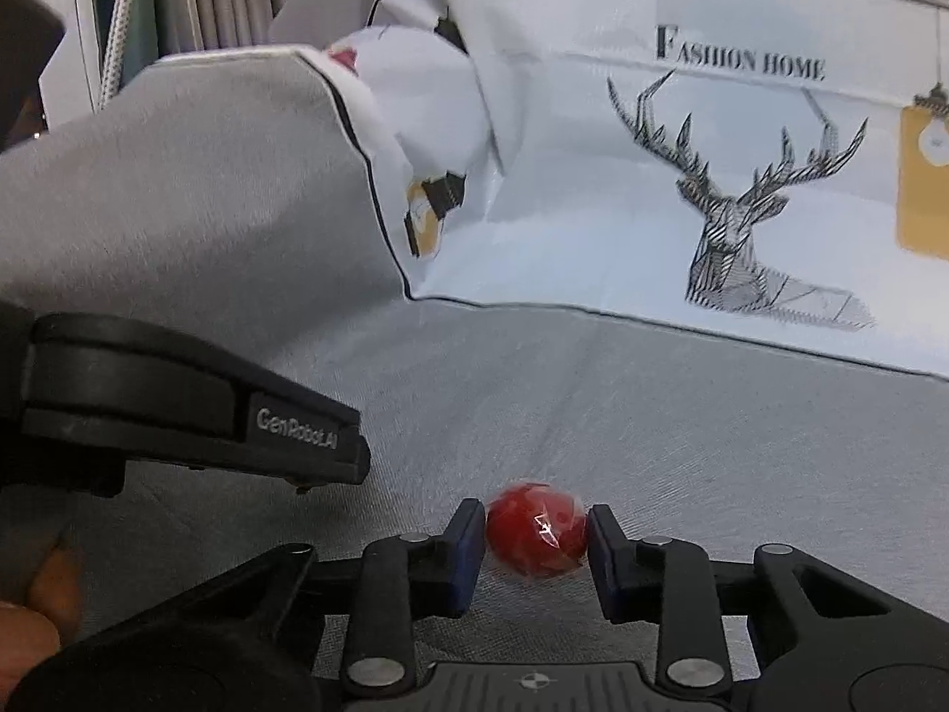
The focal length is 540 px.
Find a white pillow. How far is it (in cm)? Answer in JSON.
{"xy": [760, 192], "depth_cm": 34.6}
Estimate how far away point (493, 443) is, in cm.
23.6
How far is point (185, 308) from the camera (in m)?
0.199
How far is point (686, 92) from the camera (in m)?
0.340
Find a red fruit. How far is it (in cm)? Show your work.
Position in the image: (536, 538)
Edge pixels: (536, 483), (536, 577)
Size in pixels = 577 - 483 = 94 px
True size ≈ 2.6 cm
Distance from the camera = focal length · true size / size in pixels = 540 · 2.6 / 94 = 14.9 cm
